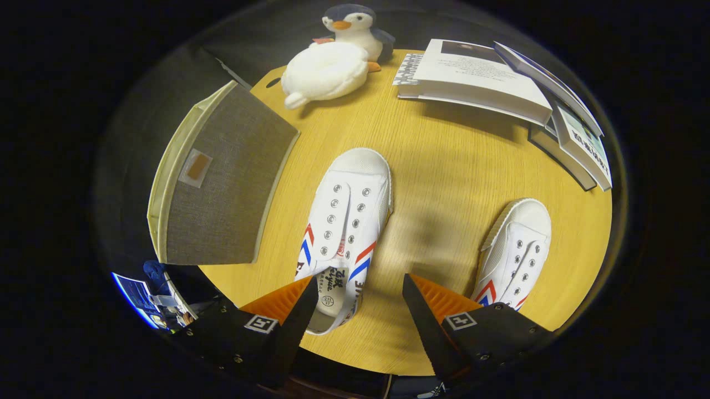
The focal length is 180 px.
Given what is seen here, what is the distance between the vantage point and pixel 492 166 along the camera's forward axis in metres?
0.19

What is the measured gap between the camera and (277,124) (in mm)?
225

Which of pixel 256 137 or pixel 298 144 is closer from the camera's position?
pixel 256 137

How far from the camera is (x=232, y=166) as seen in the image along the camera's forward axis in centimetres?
18.1

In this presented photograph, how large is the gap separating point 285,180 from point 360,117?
16.7 cm

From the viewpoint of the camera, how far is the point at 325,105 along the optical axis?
0.29 metres

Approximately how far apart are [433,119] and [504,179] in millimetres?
141

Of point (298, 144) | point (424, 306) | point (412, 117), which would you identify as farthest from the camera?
point (298, 144)

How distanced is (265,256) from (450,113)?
0.39 metres

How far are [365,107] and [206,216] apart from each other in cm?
29.9

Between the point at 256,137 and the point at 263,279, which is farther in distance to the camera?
the point at 263,279

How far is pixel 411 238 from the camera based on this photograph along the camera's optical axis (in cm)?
20.3

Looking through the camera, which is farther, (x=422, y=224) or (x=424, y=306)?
(x=422, y=224)

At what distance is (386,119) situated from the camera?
0.804ft

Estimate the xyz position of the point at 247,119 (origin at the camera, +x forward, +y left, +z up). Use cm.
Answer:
(17.4, 14.3, 12.7)

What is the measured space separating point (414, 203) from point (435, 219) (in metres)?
0.03

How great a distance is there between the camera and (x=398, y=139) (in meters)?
0.23

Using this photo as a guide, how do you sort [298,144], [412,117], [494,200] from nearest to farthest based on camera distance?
1. [494,200]
2. [412,117]
3. [298,144]

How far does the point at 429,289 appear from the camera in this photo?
11.4 cm

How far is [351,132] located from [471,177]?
0.19 meters

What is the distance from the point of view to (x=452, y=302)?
0.300ft

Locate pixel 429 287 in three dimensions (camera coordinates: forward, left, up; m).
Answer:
(0.117, -0.052, -0.069)

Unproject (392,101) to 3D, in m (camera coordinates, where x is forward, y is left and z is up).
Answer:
(0.250, -0.054, 0.201)
